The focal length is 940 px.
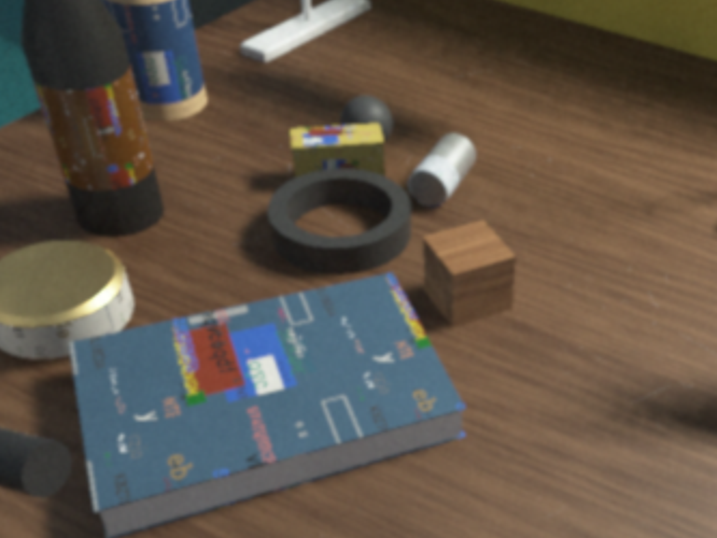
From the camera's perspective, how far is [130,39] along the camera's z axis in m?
0.828

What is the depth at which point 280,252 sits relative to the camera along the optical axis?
27.80 inches

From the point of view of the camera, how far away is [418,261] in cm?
69.6

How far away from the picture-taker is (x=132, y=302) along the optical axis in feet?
2.182

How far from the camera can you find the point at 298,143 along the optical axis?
75.8cm

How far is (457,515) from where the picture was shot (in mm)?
513
